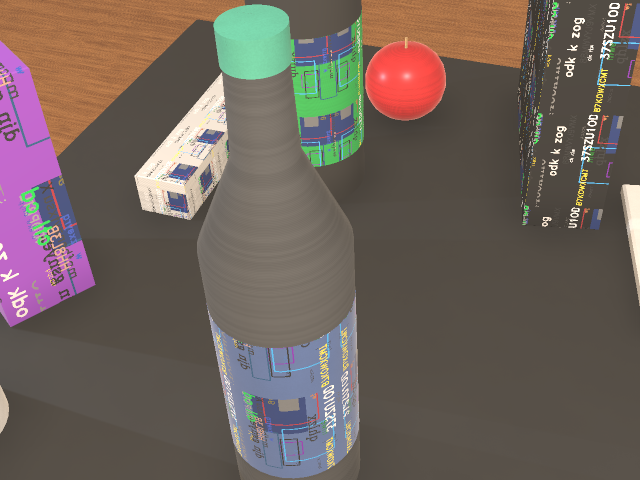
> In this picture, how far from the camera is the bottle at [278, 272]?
15.3 inches.
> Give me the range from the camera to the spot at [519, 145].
30.7 inches.
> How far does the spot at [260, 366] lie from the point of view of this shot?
16.8 inches.
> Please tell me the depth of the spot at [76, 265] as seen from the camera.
25.6 inches.
